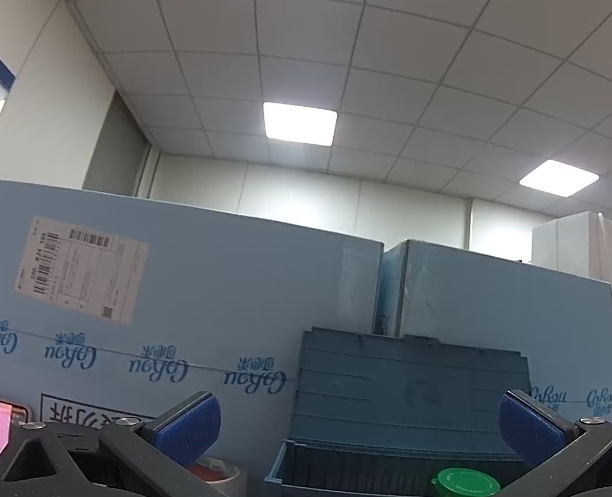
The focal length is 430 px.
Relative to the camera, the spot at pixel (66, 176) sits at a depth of 2.7 m.
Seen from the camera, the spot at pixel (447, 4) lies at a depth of 1.8 m.
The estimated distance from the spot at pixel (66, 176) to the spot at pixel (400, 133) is 2.5 m.
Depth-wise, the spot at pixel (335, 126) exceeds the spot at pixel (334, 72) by 0.7 m.
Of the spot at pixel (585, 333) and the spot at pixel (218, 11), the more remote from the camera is the spot at pixel (218, 11).
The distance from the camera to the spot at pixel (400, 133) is 3.3 m.
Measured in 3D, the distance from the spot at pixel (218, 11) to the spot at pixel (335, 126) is 1.5 m.
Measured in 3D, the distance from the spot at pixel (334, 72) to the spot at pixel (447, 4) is 1.0 m.
